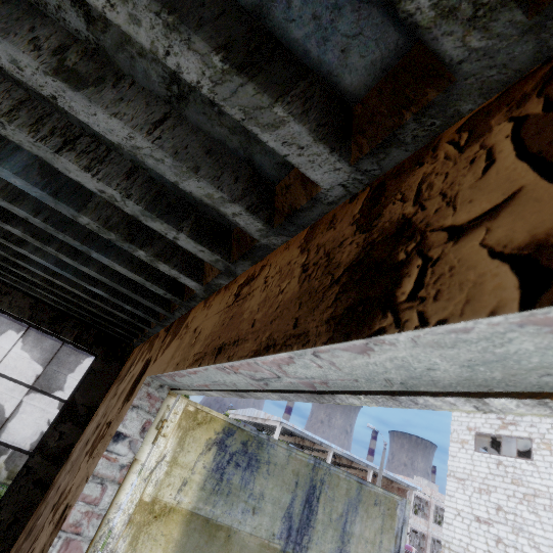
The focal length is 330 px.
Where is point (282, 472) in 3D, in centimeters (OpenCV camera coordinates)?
(6, 182, 308)

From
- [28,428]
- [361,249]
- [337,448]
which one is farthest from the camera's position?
[337,448]

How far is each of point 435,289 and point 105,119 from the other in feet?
4.48

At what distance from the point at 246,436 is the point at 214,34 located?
9.97ft

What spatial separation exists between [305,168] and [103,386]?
5.67 meters

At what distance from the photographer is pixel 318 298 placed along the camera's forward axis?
0.96m

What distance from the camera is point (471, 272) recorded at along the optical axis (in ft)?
1.79

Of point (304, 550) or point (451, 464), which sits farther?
point (451, 464)

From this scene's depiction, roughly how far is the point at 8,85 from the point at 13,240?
215 cm

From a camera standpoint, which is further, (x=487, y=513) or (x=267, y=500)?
(x=487, y=513)

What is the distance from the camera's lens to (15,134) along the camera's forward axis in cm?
161

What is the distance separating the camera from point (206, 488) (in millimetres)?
2781

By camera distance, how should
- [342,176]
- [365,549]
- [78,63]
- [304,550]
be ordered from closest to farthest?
1. [342,176]
2. [78,63]
3. [304,550]
4. [365,549]

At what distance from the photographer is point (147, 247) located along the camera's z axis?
7.33 feet

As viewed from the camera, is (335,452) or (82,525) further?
(335,452)

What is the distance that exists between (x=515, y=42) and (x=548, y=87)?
13 cm

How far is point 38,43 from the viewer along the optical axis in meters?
1.18

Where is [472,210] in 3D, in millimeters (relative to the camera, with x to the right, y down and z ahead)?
(377, -128, 623)

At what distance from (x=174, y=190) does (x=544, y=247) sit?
171 centimetres

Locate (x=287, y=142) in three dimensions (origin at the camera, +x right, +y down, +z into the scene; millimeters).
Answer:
(38, -448, 1082)

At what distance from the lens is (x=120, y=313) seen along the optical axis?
397 centimetres

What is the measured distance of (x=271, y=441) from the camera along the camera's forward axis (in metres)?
3.13

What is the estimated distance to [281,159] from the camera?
53.8 inches
